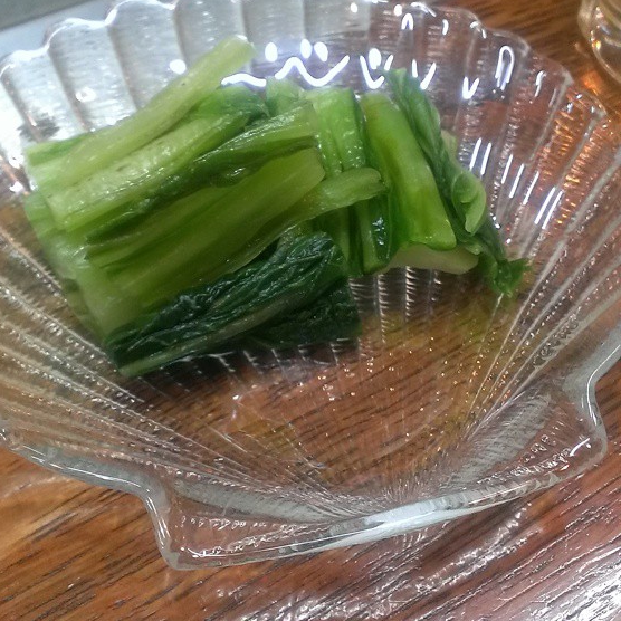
Taking its longest dimension, the green leafy vegetable at (247, 309) measures about 4.0 cm.
The bundle of greens lies at roughly 19.9 cm from the camera.
At its longest, the bundle of greens measures roughly 7.3 cm.
